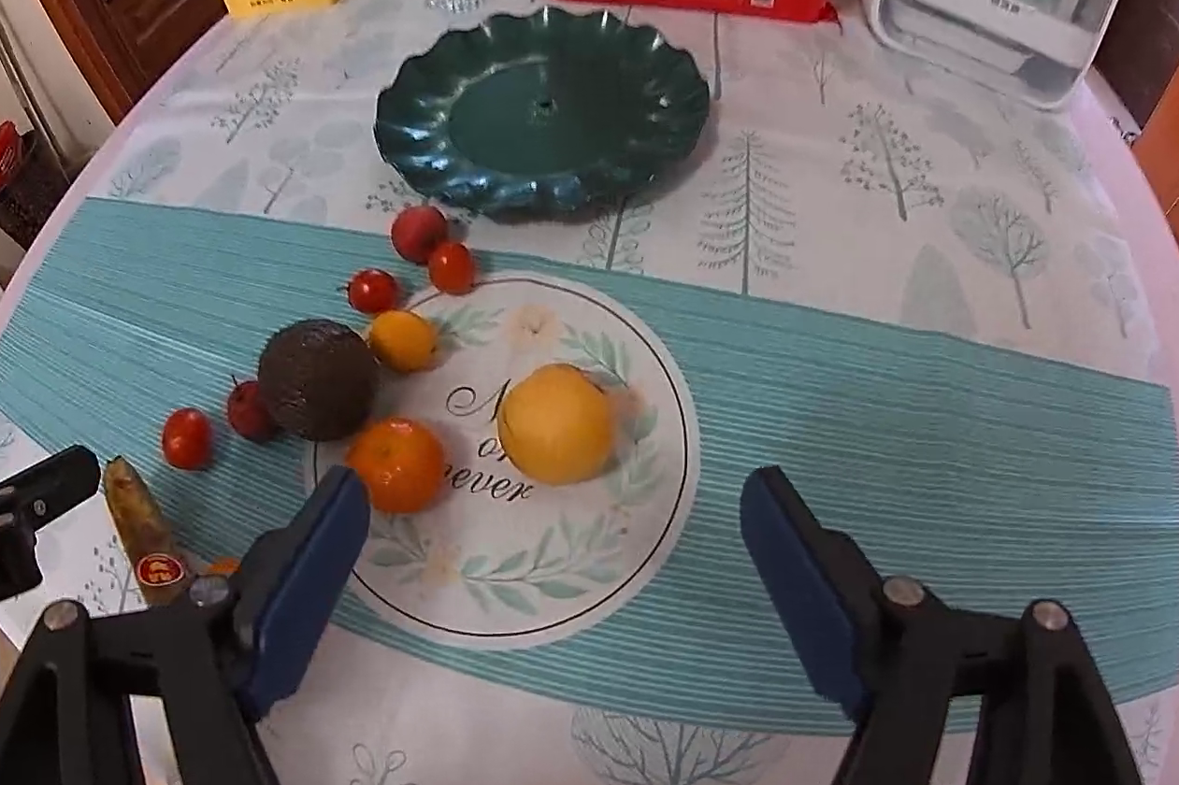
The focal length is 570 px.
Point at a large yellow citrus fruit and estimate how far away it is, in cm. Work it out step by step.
Location: (554, 424)
Endpoints: (523, 380), (594, 475)
Span in the image = √((594 − 523)² + (475 − 380)²) = 119 px
Actual span ≈ 5.2 cm
Depth = focal length × actual span / span in the image = 570 × 5.2 / 119 = 24.9 cm
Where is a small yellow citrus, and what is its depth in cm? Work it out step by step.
Location: (404, 339)
Endpoints: (401, 310), (401, 372)
Span in the image = 372 − 310 = 62 px
Actual span ≈ 3.2 cm
Depth = focal length × actual span / span in the image = 570 × 3.2 / 62 = 29.4 cm
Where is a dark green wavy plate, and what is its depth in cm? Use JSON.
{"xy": [550, 112], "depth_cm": 39.9}
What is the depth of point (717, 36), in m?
0.461
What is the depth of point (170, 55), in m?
1.163
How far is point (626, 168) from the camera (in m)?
0.351
